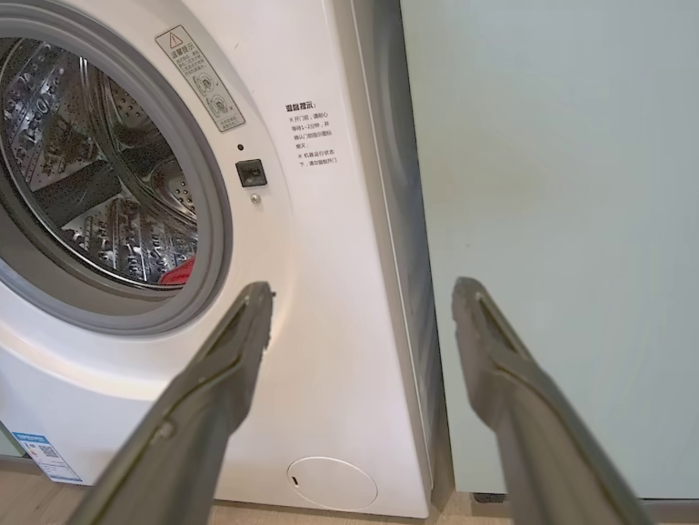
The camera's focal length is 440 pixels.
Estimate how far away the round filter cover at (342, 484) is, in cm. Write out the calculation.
Actual size ≈ 10.6 cm
Opposite edges: (290, 479), (376, 488)
Size in pixels = √((376 - 290)² + (488 - 479)²) = 86 px
Depth = focal length · actual size / size in pixels = 440 · 10.6 / 86 = 54.2 cm
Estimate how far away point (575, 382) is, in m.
0.397
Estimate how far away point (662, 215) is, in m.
0.314
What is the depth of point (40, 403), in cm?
57.3
